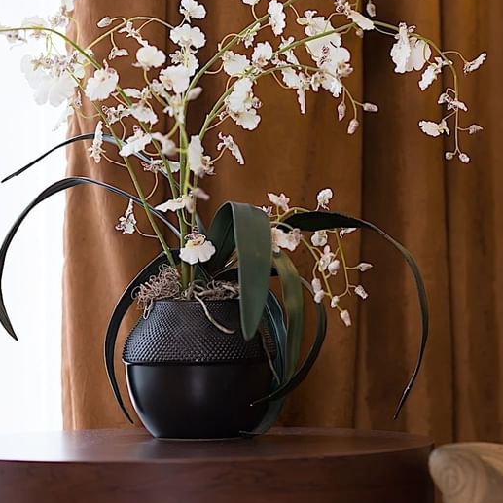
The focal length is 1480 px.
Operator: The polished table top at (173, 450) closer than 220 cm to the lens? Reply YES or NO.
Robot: YES.
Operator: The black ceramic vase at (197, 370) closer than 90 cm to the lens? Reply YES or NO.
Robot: NO.
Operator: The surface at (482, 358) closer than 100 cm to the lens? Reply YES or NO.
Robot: NO.
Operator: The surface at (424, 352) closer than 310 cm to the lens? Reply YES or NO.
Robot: YES.
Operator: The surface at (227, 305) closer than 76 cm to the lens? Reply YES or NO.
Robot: NO.
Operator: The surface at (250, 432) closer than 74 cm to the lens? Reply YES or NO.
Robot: NO.
